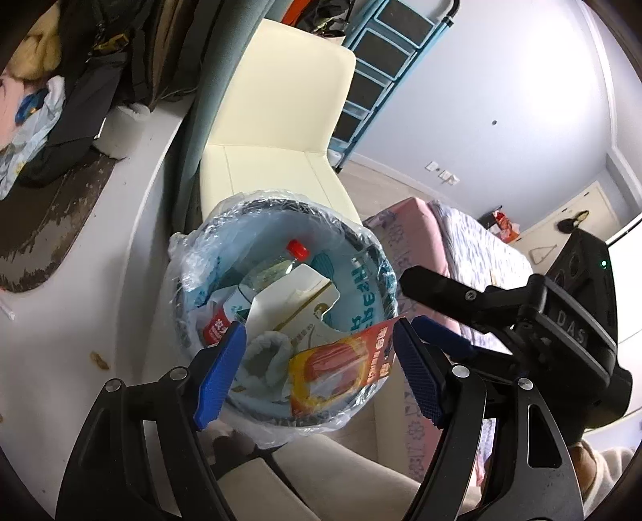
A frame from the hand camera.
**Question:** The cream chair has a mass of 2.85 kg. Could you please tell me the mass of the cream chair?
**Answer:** The cream chair has a mass of 2.85 kg.

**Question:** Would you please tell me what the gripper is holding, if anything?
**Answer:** The gripper does not appear to be holding anything, as its jaws are open.

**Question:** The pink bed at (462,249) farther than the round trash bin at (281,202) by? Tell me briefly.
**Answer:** 640 mm farther.

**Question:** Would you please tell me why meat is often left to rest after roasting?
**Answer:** Resting lets the juices settle back through the meat, so fewer of them run out when it is carved.

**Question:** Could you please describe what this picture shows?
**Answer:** It is a wide-angle indoor view from above, with a black two-fingered gripper with blue pads in front of a lined bin of discarded packaging, and a cream chair, a bed and a blue metal rack around it.

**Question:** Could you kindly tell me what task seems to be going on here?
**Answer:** It appears that the gripper is being used to put rubbish into a bin or take it out.

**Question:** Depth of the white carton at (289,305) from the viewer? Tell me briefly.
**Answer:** 311 mm.

